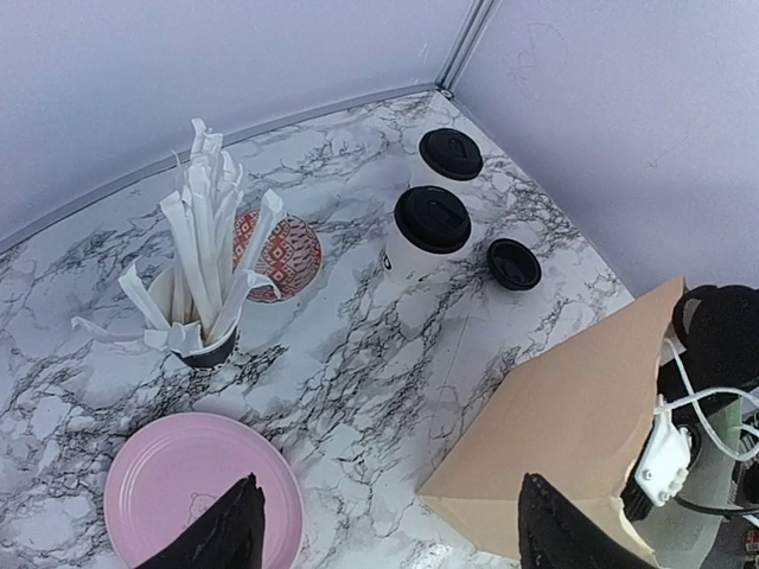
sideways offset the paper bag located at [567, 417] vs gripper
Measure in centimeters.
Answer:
right: 13.7 centimeters
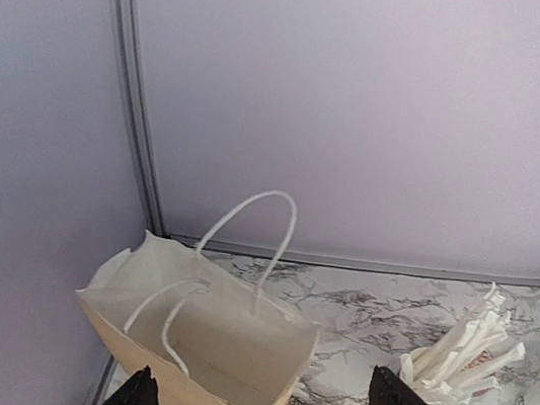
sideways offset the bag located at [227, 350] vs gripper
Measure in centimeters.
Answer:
left: 4.5 centimeters
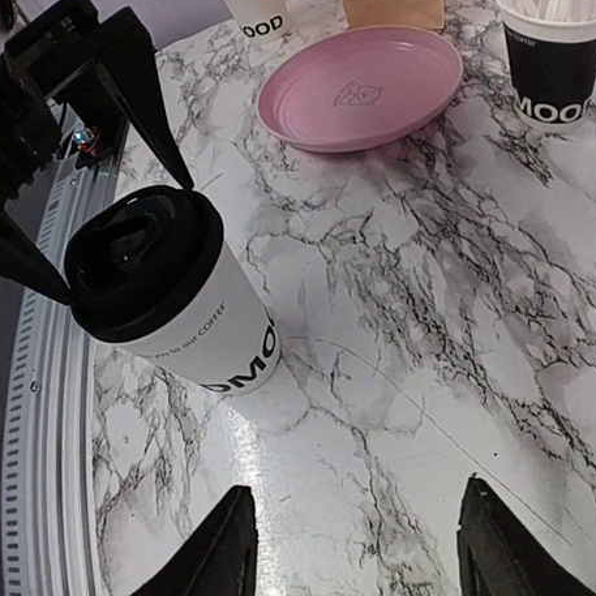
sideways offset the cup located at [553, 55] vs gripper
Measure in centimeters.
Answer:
right: 13.9 centimeters
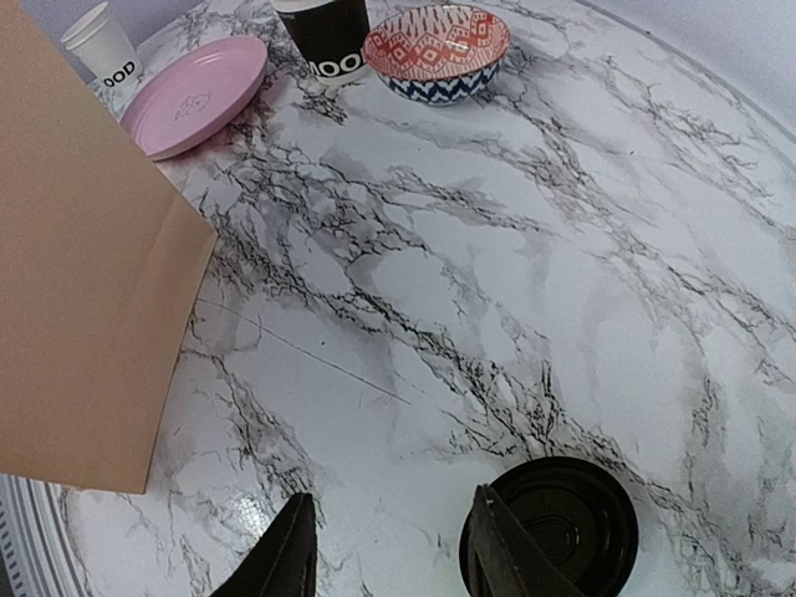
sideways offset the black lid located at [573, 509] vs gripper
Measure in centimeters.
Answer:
right: 9.3 centimeters
